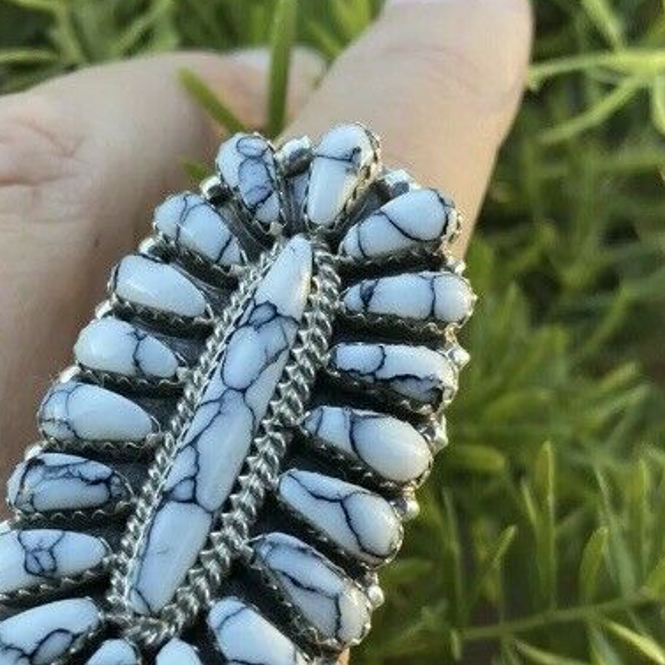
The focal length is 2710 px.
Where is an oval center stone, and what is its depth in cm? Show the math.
Pixel: (217, 431)
Edge pixels: (134, 612), (307, 235)
Size in the image = sqrt((307 - 134)**2 + (612 - 235)**2) = 415 px
Real size ~ 3.2 cm
Depth = focal length * real size / size in the image = 2710 * 3.2 / 415 = 20.9 cm
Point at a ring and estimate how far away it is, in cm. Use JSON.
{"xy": [223, 470], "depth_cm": 20.9}
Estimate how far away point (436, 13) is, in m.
0.250
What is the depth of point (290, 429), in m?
0.212
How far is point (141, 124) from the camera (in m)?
0.251
